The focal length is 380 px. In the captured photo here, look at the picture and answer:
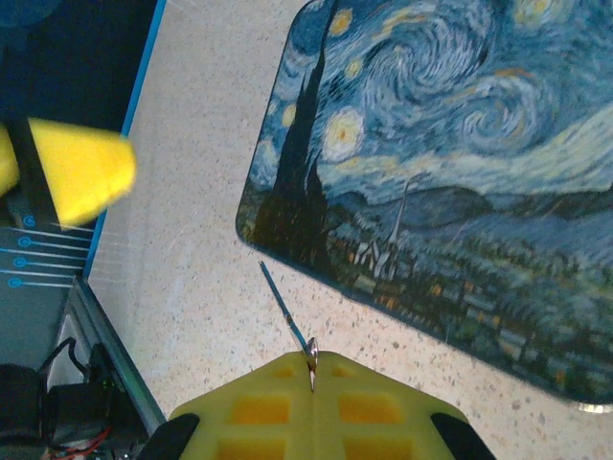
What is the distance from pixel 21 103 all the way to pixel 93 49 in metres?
0.141

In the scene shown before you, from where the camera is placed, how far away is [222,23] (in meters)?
0.426

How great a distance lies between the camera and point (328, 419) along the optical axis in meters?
0.062

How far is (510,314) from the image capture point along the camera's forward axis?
0.101 metres

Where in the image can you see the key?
(285, 315)

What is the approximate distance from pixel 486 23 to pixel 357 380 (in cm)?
11.6

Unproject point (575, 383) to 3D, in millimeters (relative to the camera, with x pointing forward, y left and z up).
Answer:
(89, -64, -36)

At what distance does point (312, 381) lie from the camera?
0.248ft

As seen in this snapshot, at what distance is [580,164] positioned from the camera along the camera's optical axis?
0.311ft

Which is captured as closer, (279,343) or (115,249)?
(279,343)

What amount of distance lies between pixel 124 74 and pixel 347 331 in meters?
0.639

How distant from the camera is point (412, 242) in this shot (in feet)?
0.412

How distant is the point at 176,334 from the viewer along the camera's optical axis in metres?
0.381

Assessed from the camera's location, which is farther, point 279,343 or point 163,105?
point 163,105

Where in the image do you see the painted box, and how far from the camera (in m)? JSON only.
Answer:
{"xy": [450, 172], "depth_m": 0.120}

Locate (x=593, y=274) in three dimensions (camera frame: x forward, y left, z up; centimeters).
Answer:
(8.9, -6.9, -1.0)

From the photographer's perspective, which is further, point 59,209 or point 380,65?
point 59,209

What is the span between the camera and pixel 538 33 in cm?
10.7

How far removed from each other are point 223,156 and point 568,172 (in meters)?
0.320
